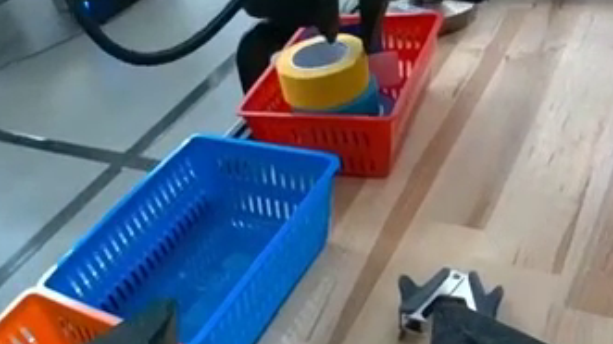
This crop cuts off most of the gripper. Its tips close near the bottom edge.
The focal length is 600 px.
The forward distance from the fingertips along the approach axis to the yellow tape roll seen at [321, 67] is 316 millimeters.
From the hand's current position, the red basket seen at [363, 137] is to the right.
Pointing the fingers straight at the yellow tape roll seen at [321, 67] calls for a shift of 33 millimeters right and 26 millimeters up.
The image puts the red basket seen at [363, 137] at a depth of 389 millimeters.
